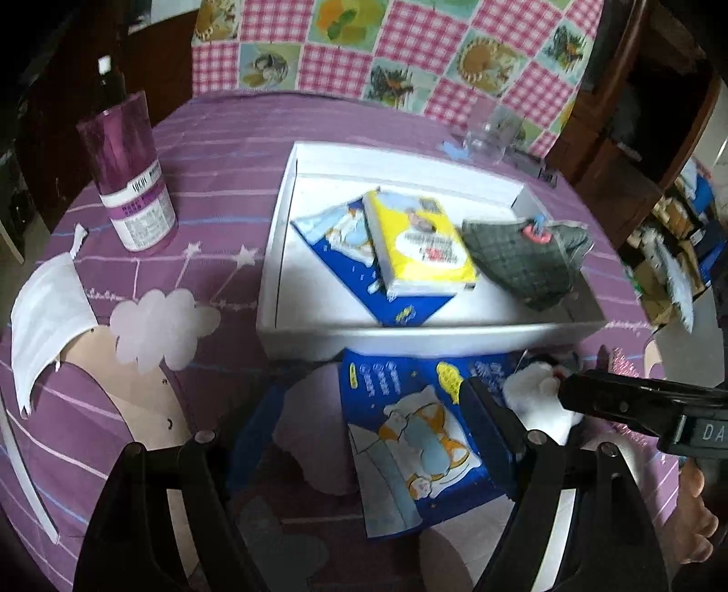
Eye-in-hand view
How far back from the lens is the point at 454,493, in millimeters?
113 millimeters
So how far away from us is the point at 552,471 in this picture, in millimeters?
53 millimeters
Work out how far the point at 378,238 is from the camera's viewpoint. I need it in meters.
0.195 meters
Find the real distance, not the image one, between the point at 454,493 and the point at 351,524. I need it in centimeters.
5.6 centimeters
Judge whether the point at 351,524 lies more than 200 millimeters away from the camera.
no
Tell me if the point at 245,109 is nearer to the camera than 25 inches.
yes
